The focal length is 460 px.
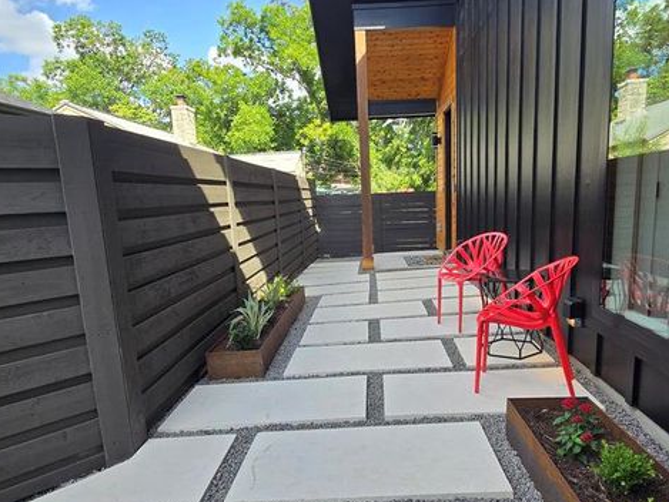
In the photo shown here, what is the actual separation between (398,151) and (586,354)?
61.8ft

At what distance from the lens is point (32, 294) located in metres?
1.79

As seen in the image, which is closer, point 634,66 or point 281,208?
point 634,66

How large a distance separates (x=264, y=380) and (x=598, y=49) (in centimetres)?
255

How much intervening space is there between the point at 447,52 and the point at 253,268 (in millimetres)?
5855

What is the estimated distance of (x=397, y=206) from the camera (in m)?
10.2

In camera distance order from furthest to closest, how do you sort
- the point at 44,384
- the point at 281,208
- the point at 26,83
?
1. the point at 26,83
2. the point at 281,208
3. the point at 44,384

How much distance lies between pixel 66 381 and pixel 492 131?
4.14 metres

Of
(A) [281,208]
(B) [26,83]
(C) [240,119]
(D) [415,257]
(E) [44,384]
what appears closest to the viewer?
(E) [44,384]

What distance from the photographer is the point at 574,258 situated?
213 centimetres

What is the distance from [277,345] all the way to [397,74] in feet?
24.3

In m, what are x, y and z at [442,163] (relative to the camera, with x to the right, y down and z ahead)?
(2.16, -1.68, 9.16)

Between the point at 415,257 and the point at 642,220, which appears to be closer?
the point at 642,220

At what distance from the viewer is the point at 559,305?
8.86 feet

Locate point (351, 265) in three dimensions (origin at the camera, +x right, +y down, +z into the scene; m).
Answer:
(0.32, 0.30, 7.91)

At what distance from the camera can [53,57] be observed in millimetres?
30502

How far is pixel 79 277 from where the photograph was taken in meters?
1.87

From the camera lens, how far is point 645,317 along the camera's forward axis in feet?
6.36

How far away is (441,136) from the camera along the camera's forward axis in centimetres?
943

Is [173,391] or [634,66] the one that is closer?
[634,66]

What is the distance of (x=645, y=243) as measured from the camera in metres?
1.98

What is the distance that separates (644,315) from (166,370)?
7.64 ft

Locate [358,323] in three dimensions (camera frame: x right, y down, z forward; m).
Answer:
(0.23, 0.65, 4.02)
